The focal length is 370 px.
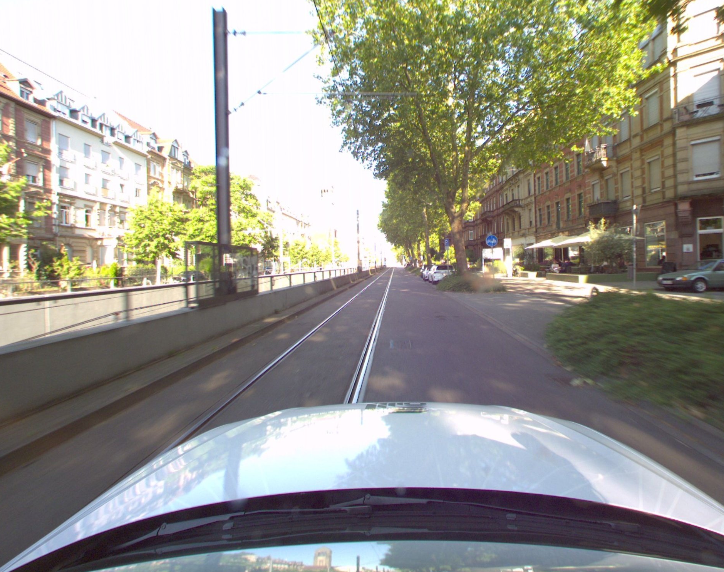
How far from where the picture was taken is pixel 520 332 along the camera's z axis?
7911 millimetres

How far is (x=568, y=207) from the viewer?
33.2 m

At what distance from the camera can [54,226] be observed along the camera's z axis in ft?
115

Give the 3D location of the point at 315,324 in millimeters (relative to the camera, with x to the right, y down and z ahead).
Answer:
(-1126, 957, 9736)

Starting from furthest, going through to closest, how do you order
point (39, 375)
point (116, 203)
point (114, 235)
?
point (116, 203) → point (114, 235) → point (39, 375)

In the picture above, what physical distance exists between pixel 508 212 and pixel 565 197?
1568cm

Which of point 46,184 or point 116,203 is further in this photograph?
point 116,203

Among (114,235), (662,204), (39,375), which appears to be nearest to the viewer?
(39,375)

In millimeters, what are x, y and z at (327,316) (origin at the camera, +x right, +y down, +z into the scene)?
(-960, 872, 11143)

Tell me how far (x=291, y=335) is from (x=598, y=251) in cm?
1910

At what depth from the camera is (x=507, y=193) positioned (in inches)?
1976

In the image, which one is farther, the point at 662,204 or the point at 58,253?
the point at 58,253

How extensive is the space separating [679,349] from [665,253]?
23635 millimetres

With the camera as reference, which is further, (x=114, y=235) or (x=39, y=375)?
(x=114, y=235)

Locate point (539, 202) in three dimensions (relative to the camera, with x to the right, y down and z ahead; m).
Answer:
(19.70, -9.10, 39.29)

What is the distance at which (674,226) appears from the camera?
780 inches

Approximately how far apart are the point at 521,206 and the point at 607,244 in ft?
85.9

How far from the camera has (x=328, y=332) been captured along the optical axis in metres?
8.41

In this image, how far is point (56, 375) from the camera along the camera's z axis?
4244 millimetres

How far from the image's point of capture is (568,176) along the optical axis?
33.0 meters

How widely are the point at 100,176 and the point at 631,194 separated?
4856cm

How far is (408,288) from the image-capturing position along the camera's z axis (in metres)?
22.1

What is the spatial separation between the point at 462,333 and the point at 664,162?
2150 cm
